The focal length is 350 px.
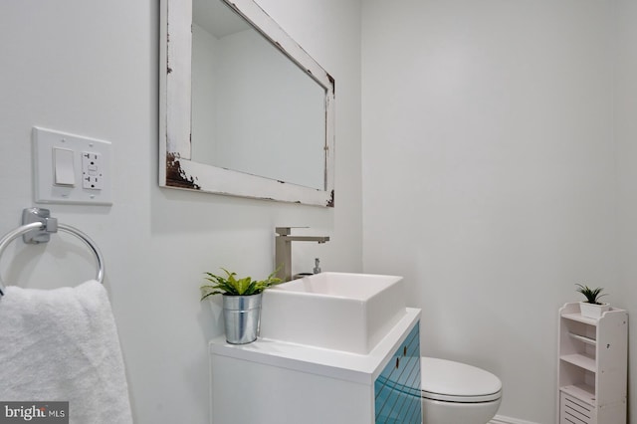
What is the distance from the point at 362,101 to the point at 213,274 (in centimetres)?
163

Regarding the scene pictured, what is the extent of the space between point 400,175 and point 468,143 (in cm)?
41

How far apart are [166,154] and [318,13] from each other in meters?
1.21

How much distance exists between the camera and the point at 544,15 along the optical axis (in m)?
1.80

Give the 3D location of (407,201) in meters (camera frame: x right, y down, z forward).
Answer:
(0.53, -0.06, 2.08)

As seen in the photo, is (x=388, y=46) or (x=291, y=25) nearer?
(x=291, y=25)

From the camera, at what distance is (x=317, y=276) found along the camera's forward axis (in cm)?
134

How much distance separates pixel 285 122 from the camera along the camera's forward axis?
4.56ft

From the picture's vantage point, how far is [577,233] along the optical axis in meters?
1.72

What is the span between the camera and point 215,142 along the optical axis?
1.00m

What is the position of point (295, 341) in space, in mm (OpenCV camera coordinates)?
(-64, 354, 946)

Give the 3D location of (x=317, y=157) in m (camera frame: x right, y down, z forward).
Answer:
(-0.01, -0.25, 1.60)

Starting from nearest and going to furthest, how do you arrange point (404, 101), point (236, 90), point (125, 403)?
point (125, 403), point (236, 90), point (404, 101)

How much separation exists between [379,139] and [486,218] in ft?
2.52

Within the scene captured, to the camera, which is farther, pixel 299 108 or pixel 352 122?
pixel 352 122

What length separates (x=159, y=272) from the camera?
0.81m

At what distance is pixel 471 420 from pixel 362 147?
1528 millimetres

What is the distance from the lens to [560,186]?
1755mm

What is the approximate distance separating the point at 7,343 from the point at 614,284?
2.21 meters

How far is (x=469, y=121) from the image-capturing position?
194 cm

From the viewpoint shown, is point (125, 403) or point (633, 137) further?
point (633, 137)

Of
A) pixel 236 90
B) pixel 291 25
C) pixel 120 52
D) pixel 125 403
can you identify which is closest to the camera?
pixel 125 403

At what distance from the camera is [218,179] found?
98cm
